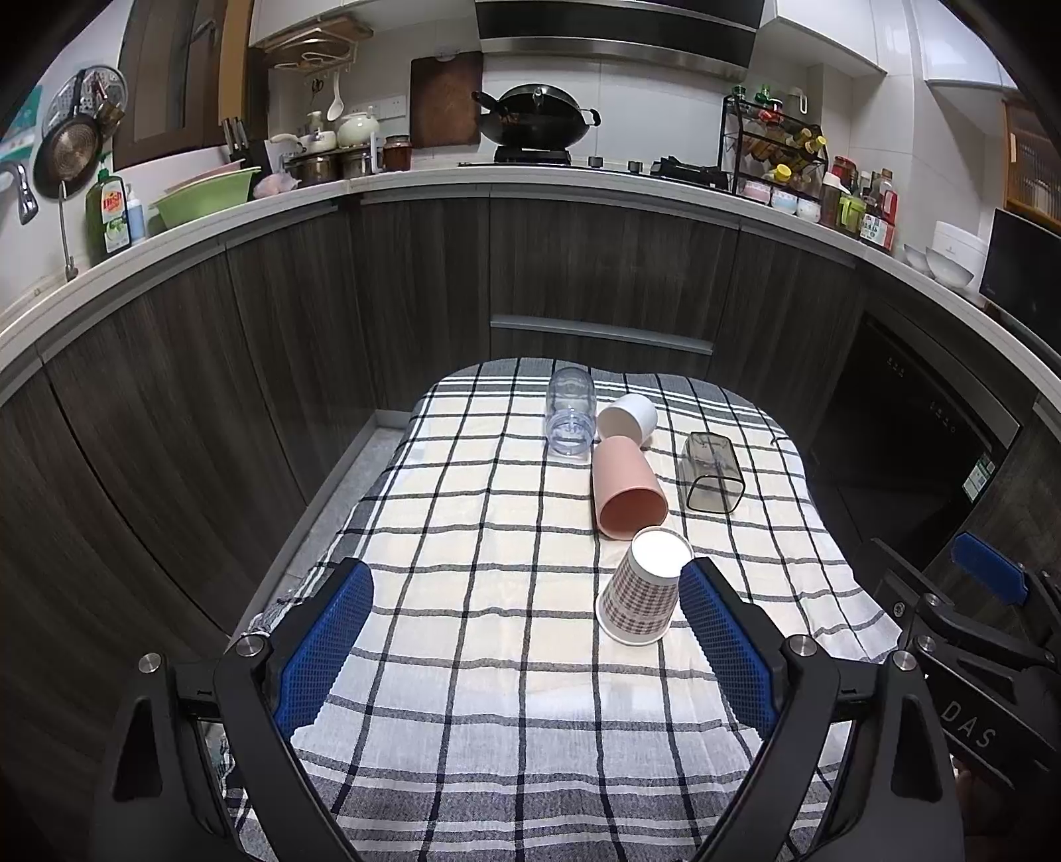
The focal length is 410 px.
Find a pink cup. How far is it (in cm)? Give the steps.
Location: (628, 495)
Opposite edges: (595, 500), (653, 472)
Apparent size = √((653 - 595)² + (500 - 472)²) = 64 px
Physical size ≈ 6.8 cm
Distance from the camera = focal length · physical size / apparent size = 410 · 6.8 / 64 = 43.6 cm
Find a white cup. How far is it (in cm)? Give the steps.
Location: (631, 417)
Opposite edges: (600, 413), (656, 423)
Apparent size = √((656 - 600)² + (423 - 413)²) = 57 px
Physical size ≈ 7.6 cm
Distance from the camera = focal length · physical size / apparent size = 410 · 7.6 / 57 = 54.7 cm
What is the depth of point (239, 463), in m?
0.667
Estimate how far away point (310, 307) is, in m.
0.822
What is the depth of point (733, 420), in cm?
60.9
